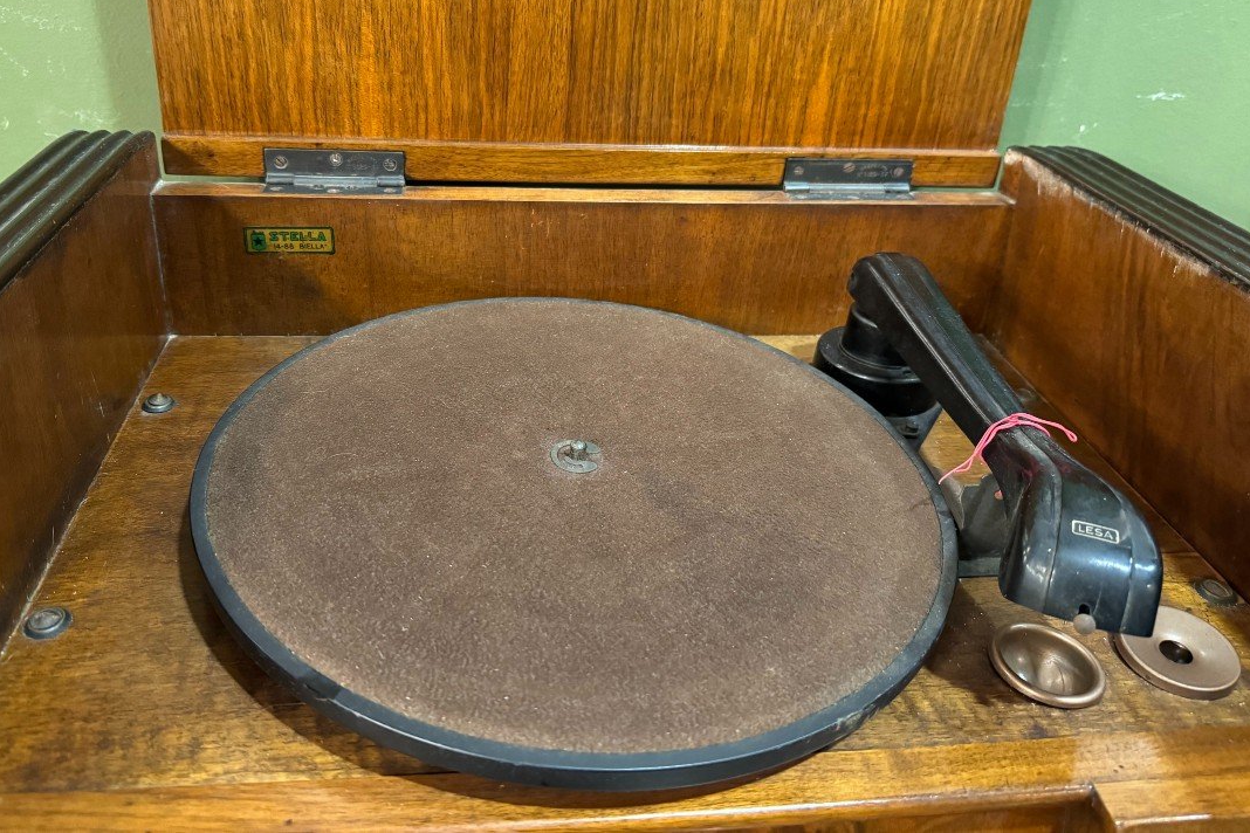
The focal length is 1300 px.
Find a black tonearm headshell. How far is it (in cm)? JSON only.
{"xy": [1024, 462], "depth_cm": 48.6}
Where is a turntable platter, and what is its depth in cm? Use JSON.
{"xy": [574, 541], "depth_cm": 49.5}
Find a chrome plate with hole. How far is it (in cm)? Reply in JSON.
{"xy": [1182, 656], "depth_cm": 50.6}
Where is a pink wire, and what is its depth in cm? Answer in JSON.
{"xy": [1003, 427], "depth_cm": 51.0}
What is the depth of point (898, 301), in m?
0.594
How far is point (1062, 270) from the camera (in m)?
0.678
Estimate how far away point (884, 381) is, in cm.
61.7
